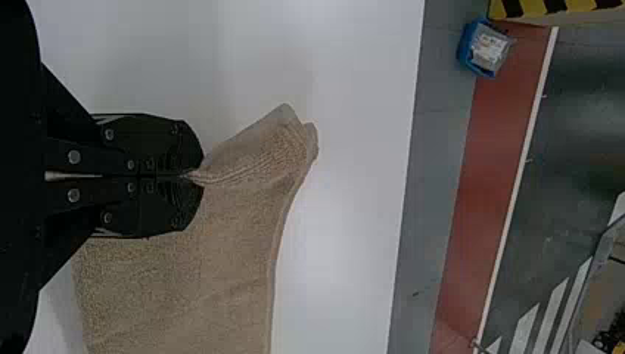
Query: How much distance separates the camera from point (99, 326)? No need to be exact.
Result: Maybe 25 centimeters.
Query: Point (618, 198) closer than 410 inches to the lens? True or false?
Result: true
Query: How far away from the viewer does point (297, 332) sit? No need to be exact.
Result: Around 40 centimeters.
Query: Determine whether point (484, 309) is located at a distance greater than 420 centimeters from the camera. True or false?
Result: false
